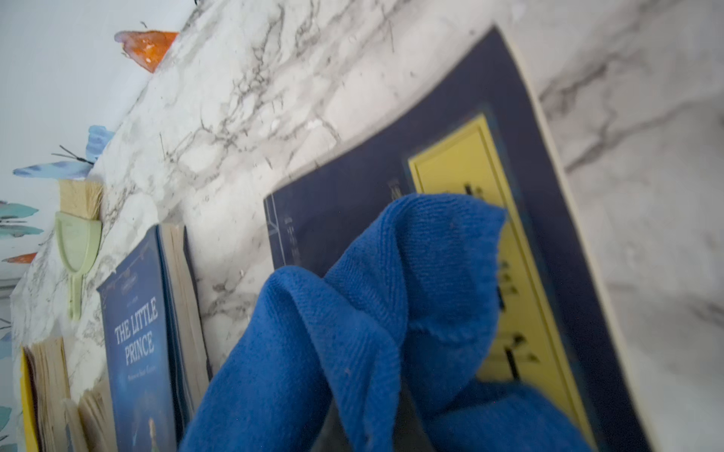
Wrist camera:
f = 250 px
Estimate how far from the lens pixel <103, 205> is.
Options: 28 cm | 44 cm | 11 cm | 18 cm
28 cm
Let me know the depth of the navy yellow-labelled book seen at <353, 187>.
Options: 11 cm | 7 cm
11 cm
Which has more distance from the camera: pixel <137, 115> or pixel <567, 112>?
Options: pixel <567, 112> | pixel <137, 115>
pixel <137, 115>
Give the depth of pixel <477, 20> relative to the camera.
Options: 15 cm | 24 cm | 10 cm
10 cm
Calculate the distance from pixel <137, 115> to the navy yellow-labelled book seen at <353, 187>.
Options: 27 cm | 57 cm
27 cm
Kindly provide the distance between pixel <237, 258> and pixel <567, 112>.
Options: 10 cm | 18 cm
18 cm
